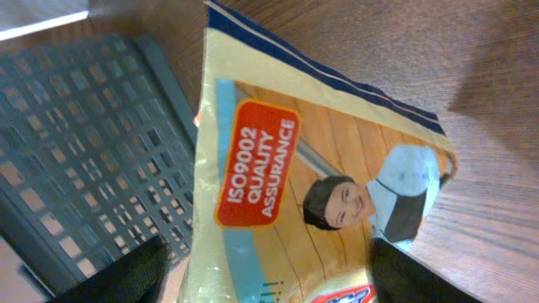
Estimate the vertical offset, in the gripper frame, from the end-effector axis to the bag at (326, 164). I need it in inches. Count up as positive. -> +1.3
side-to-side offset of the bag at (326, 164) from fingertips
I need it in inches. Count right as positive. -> +0.7
